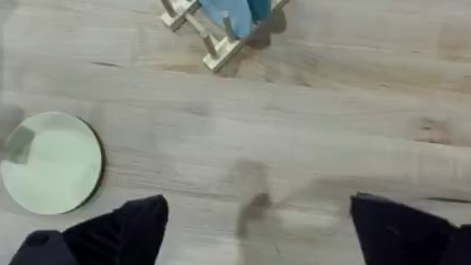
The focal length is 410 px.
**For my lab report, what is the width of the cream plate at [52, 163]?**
12.0 cm.

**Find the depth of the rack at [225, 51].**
43.7 cm.

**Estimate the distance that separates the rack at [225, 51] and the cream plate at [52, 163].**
23.1 cm.

